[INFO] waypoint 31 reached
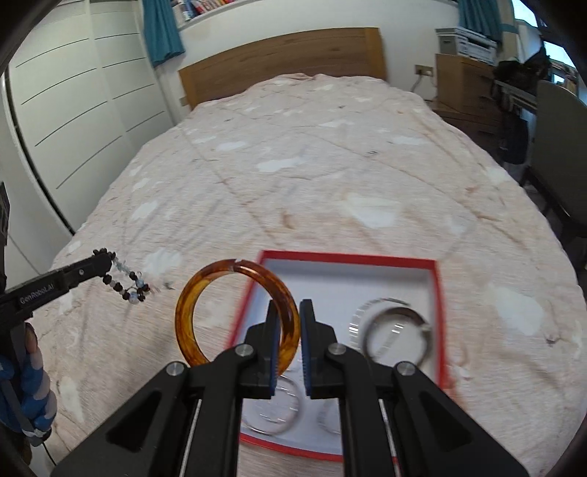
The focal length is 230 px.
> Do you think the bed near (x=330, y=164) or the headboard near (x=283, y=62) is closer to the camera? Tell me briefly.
The bed is closest.
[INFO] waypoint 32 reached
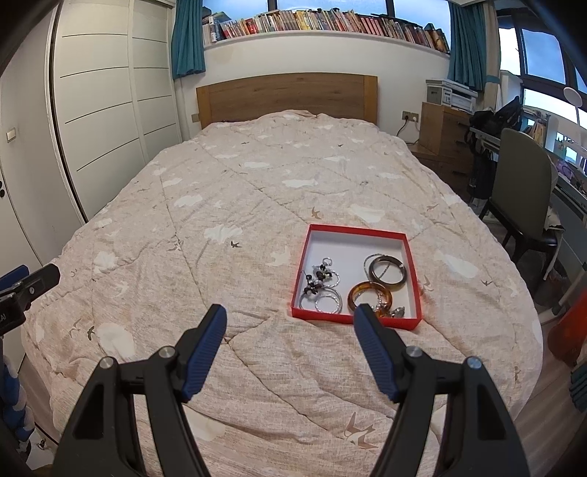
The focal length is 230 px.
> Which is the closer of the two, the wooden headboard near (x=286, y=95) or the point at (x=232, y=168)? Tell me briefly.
The point at (x=232, y=168) is closer.
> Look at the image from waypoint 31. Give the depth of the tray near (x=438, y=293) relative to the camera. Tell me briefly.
Roughly 19.1 cm from the viewpoint.
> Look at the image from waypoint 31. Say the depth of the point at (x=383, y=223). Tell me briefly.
30.6 cm or so.
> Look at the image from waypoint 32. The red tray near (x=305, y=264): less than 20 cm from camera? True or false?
False
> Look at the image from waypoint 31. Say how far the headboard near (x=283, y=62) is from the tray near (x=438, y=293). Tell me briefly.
Estimated: 171.0 cm.
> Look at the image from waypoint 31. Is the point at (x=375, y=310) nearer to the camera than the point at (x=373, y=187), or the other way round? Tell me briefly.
The point at (x=375, y=310) is in front.
